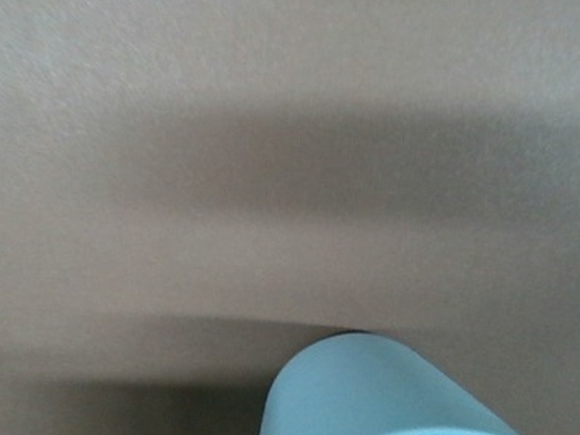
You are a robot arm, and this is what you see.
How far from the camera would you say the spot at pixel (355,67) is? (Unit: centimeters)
The depth is 18.9 cm.

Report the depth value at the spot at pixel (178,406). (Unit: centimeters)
About 20.2 cm.

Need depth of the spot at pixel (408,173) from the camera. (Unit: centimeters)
Close to 19.6 cm.

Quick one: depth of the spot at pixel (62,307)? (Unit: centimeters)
About 19.3 cm from the camera.

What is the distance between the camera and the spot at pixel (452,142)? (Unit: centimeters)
Close to 19.5 cm.

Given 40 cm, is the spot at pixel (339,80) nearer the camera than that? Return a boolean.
true

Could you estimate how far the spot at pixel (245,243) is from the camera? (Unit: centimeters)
The spot at pixel (245,243) sits about 19.5 cm away.

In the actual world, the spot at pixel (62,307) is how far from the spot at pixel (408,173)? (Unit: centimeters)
Roughly 11.5 cm.

